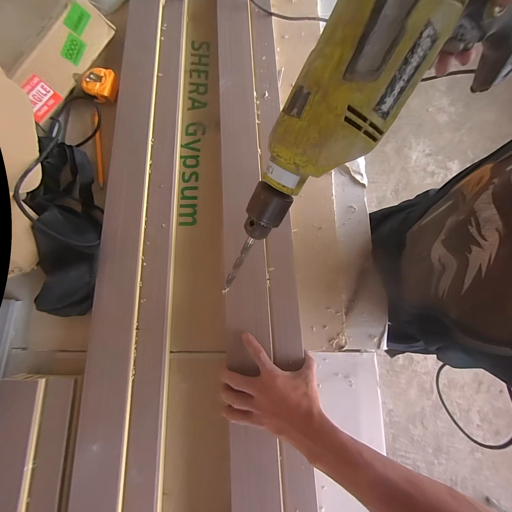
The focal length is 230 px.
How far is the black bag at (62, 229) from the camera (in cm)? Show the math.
Edge pixels: (57, 141), (77, 316)
Real span ~ 30.9 cm
Apparent span = sqrt((77 - 57)**2 + (316 - 141)**2) = 176 px
Distance from the camera = focal length * real span / apparent span = 230 * 30.9 / 176 = 40.4 cm
